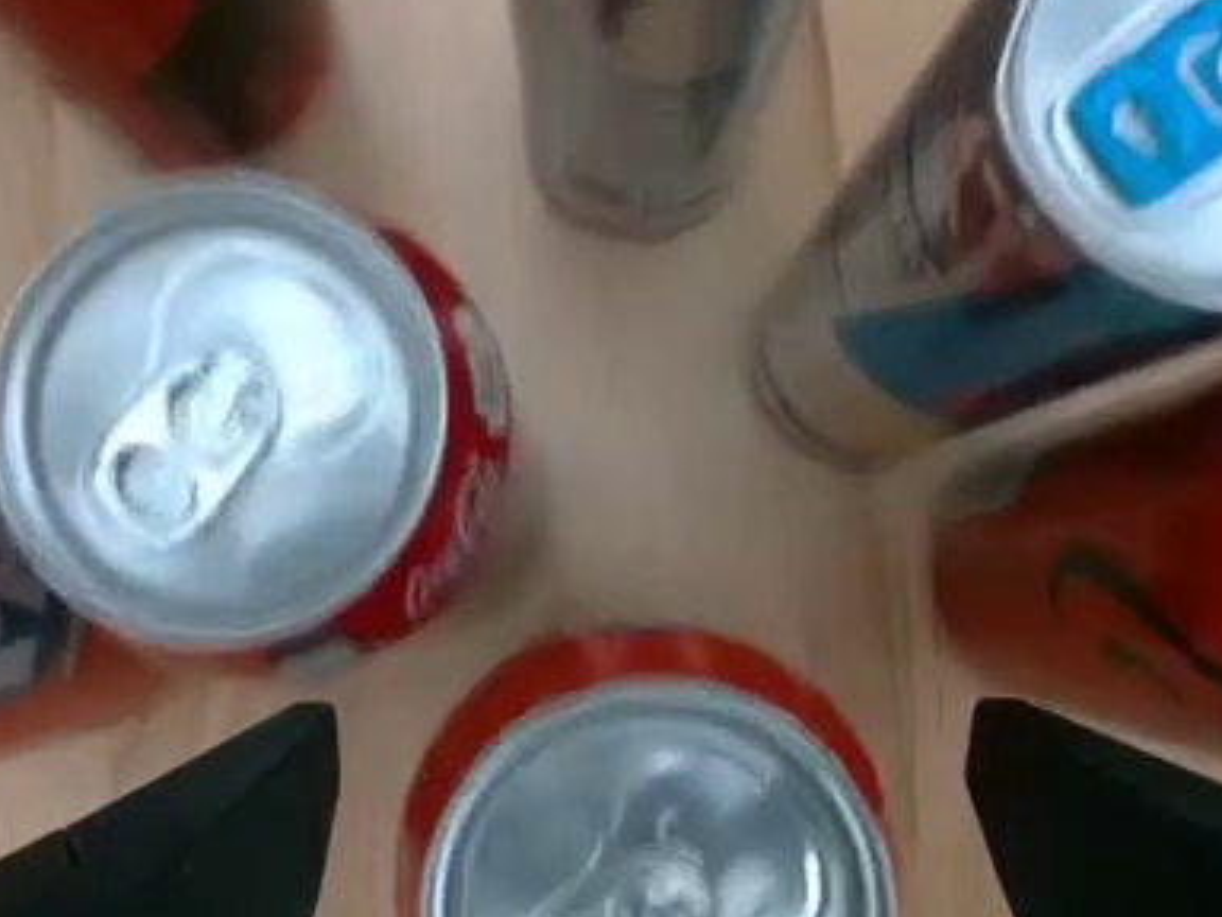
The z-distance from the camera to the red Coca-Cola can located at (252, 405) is 12 centimetres.
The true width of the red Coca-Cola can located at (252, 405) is 6 centimetres.
